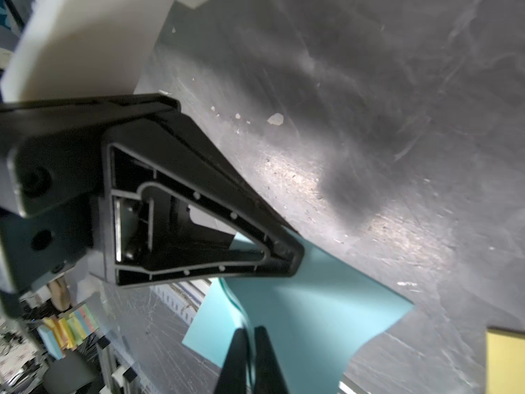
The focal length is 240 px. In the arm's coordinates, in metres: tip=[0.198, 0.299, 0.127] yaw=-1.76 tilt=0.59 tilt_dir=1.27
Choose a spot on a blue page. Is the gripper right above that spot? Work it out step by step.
Blue page: pixel (333, 302)
Where the gripper would land: (329, 222)
Offset right in the image: about 0.024 m
Offset up in the image: about 0.007 m (measured in the arm's xy plane; from this camera angle, the point appears below the landing spot)
Image right, in the arm's axes = (cos(yaw), sin(yaw)) = (cos(-1.76), sin(-1.76)) = (-0.188, -0.982)
Image up, in the arm's axes = (-sin(yaw), cos(yaw)) = (0.982, -0.188)
Move = offset right * image right + offset up * image up = 0.024 * (-0.188, -0.982) + 0.007 * (0.982, -0.188) = (0.002, -0.025) m
Goal = tip + move = (0.198, 0.299) + (0.002, -0.025) = (0.200, 0.274) m
Length of the move = sqrt(0.002^2 + (-0.025)^2) = 0.025 m
Lined up (within 0.02 m)? 0.025 >= 0.02, so no
